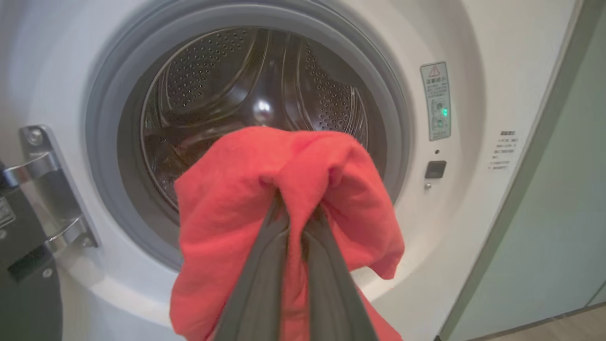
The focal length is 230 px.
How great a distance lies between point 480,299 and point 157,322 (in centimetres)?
51.7

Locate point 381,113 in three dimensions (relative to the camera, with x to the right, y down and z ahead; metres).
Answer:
(0.080, -0.051, 0.233)

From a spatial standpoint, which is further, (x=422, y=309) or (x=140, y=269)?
(x=422, y=309)

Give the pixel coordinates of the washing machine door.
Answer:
[23,303]

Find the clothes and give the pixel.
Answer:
(237, 189)

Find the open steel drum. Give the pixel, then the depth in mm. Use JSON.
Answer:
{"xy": [227, 80], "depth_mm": 522}

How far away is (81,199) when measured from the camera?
0.751 feet

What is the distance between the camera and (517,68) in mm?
213

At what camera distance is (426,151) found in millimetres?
260

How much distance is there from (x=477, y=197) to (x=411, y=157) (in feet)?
0.333

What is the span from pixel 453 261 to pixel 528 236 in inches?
5.28

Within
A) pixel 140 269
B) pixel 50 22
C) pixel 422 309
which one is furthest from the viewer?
pixel 422 309

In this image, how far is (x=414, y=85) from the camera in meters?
0.226

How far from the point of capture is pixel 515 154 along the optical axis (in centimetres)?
25.6

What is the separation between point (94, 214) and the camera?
0.239 meters

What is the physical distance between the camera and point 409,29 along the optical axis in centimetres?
20.3

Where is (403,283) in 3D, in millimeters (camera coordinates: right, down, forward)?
(146, 173, 330)

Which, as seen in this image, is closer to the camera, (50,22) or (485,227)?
(50,22)

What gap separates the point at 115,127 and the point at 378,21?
0.824 ft

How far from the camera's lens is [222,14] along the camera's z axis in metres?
0.180
